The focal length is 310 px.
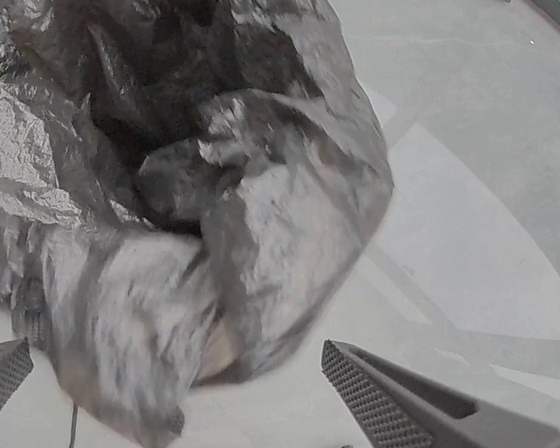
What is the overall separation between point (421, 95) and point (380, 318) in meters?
0.296

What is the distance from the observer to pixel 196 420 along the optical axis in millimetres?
307

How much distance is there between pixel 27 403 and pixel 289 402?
1.049 feet

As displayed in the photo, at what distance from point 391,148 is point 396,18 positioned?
0.786 ft

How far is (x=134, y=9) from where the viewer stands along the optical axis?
157 millimetres

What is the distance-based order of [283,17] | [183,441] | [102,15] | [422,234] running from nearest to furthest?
[283,17], [102,15], [183,441], [422,234]

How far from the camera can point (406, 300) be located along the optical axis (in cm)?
36.3

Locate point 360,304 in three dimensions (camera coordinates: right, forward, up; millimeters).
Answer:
(92, 356, -88)

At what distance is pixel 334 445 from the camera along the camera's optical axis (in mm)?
321

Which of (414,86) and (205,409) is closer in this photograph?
(205,409)

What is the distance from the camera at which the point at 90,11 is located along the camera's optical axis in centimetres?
14.9

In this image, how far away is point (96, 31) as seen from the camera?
163mm

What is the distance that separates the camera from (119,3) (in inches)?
5.90

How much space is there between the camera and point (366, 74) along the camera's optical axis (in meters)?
0.417

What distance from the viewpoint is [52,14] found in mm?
135

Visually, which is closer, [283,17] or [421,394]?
[421,394]

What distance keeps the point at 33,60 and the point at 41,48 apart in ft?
0.033

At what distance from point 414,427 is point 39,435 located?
437 mm

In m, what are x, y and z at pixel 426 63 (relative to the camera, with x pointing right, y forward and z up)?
(0.233, 0.435, 0.227)

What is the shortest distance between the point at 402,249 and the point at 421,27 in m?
0.356

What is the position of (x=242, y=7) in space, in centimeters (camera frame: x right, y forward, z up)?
(-1.1, 12.6, 10.0)

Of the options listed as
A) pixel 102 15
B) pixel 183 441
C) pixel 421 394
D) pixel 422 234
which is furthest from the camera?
pixel 422 234

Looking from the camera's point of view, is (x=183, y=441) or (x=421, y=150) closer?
(x=183, y=441)
